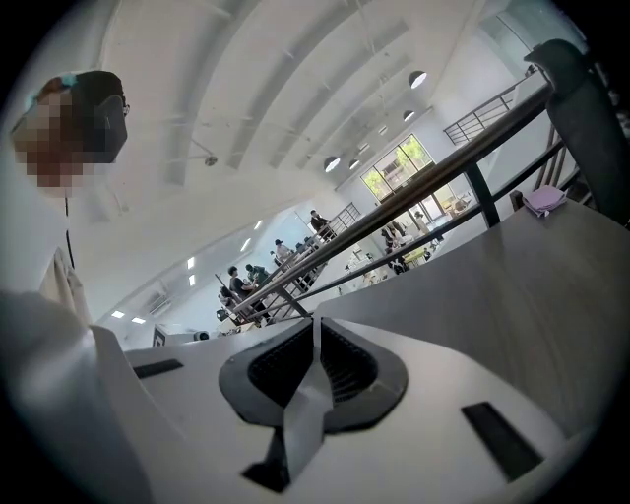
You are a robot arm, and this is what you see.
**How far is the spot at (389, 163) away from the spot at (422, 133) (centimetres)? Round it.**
Around 195 centimetres.

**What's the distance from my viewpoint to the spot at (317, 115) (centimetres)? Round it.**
It's roughly 330 centimetres from the lens.

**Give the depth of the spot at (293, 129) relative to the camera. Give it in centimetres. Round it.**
That's 342 centimetres.

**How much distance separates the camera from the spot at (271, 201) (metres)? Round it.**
I'd say 3.83 metres.

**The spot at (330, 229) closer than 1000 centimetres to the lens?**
yes

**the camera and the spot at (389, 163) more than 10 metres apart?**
no

